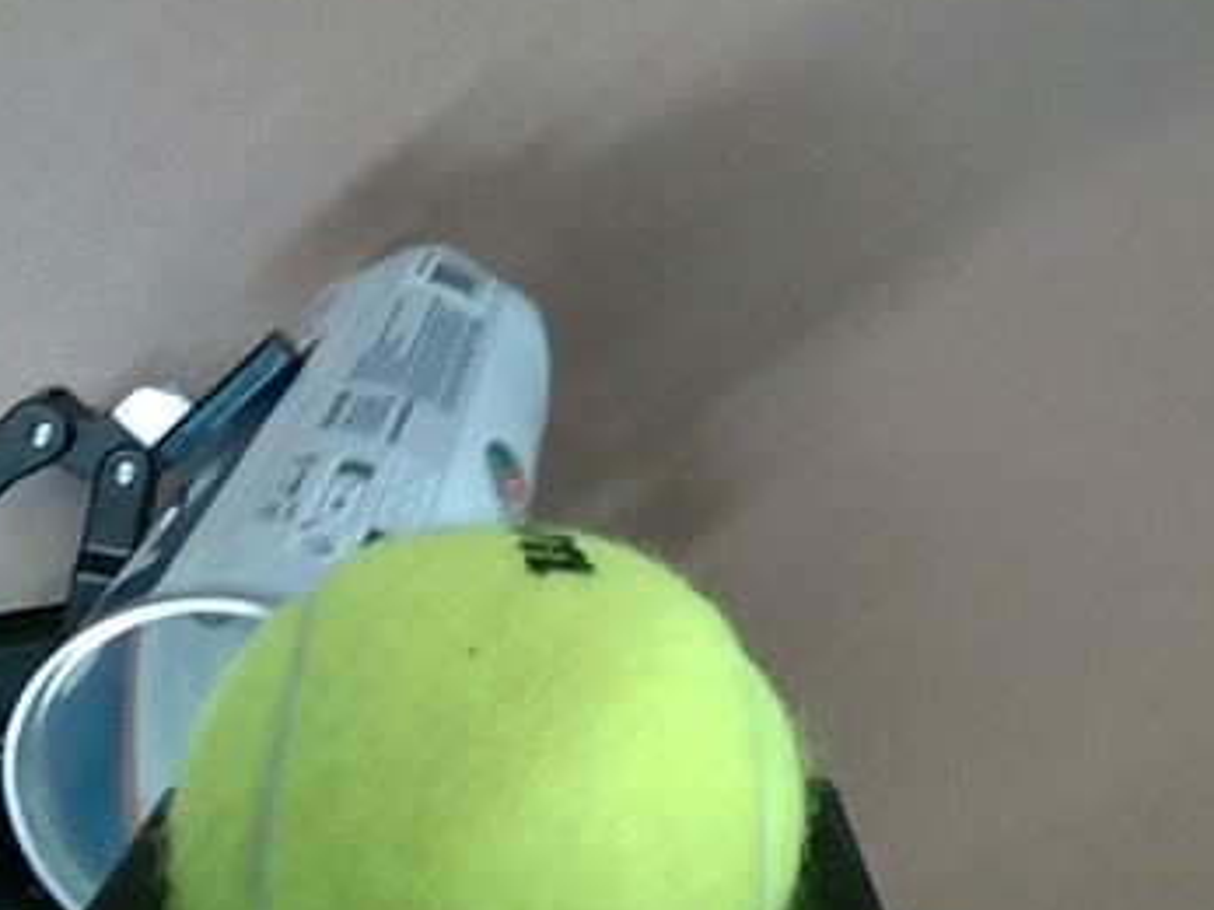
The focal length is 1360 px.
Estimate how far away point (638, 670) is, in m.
0.128
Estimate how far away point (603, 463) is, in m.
0.413
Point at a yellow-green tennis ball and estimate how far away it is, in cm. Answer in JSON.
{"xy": [495, 848], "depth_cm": 11.8}
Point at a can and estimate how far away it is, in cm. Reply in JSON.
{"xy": [383, 421], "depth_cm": 26.9}
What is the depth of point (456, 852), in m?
0.118
